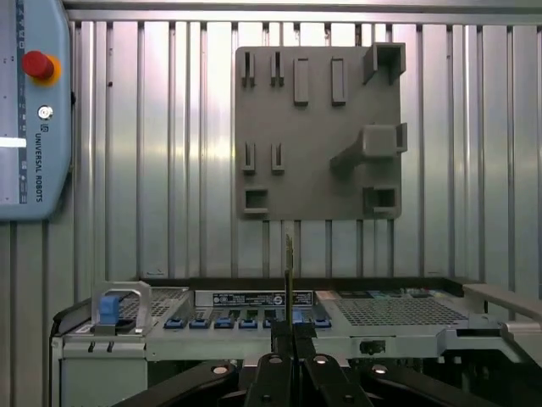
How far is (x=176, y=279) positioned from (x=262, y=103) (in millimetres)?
244

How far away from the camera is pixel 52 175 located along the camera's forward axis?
1.268ft

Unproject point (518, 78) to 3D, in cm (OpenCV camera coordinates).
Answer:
(32.5, -17.0, 43.3)

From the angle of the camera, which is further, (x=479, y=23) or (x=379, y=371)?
(x=479, y=23)

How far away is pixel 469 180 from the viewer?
429mm

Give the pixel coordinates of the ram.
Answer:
(288, 271)

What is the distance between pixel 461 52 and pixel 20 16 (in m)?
0.55

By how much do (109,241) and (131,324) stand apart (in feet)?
0.60

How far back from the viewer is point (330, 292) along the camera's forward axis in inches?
15.84

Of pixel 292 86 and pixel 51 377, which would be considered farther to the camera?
pixel 292 86

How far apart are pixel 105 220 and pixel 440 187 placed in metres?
0.43

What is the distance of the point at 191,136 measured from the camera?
1.391 feet

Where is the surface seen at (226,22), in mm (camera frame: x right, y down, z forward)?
(-55, -239, 428)

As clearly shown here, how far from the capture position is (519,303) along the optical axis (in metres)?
0.29

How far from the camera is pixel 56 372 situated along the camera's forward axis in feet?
0.83

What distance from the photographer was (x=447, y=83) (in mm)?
431

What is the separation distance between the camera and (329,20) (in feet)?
1.41

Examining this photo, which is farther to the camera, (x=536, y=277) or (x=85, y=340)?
(x=536, y=277)
